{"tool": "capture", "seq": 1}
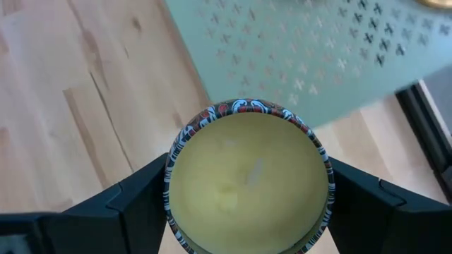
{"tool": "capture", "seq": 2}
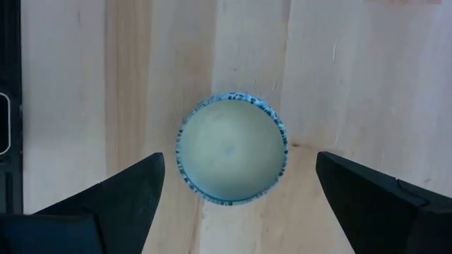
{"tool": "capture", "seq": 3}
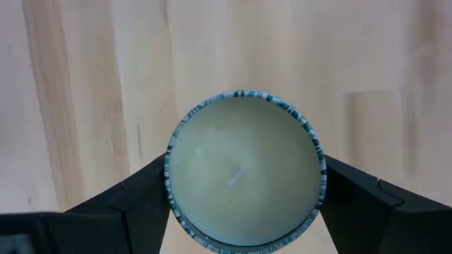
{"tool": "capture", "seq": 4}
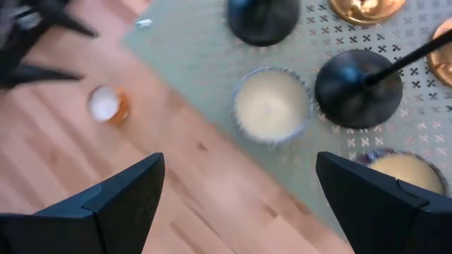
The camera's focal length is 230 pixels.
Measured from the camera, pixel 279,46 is 8 in away.
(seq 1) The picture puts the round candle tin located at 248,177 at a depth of 4 in.
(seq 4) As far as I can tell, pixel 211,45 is 9 in from the camera.
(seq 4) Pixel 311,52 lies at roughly 8 in from the camera.
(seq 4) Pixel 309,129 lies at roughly 8 in from the camera.
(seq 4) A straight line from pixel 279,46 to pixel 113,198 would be 7 in long.
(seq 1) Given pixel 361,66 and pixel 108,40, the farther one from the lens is pixel 108,40.
